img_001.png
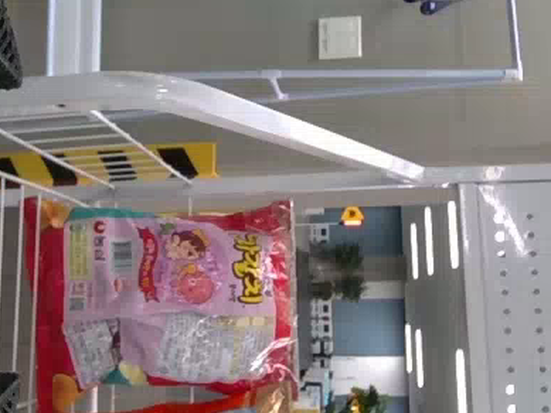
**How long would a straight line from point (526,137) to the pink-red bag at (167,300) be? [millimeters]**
1311 mm

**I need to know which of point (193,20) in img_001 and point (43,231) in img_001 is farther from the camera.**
point (193,20) in img_001

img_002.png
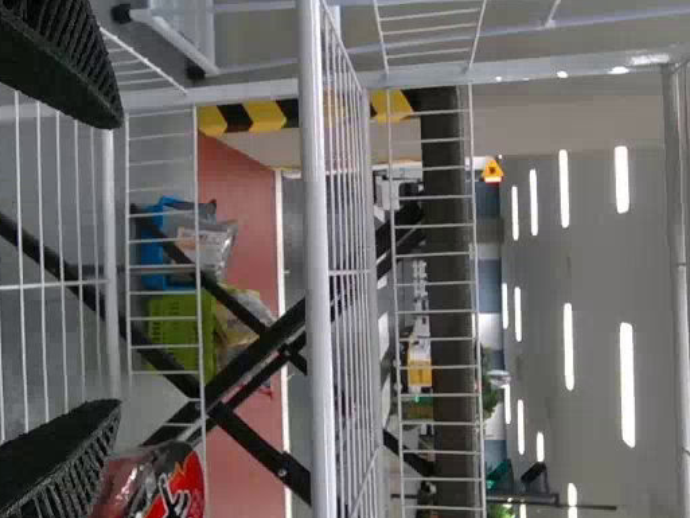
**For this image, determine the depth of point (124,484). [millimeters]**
381 mm

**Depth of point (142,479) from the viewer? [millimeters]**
396 mm

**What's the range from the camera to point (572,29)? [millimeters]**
1421 mm

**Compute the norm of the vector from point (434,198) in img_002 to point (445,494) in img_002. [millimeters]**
280 mm

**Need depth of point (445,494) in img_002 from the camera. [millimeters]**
501 mm

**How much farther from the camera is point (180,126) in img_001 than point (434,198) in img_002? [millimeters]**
1129 mm

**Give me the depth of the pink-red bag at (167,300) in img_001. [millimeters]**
426 mm

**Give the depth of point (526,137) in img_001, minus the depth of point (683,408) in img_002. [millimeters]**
1022 mm

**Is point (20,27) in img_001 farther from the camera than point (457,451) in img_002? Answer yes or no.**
yes

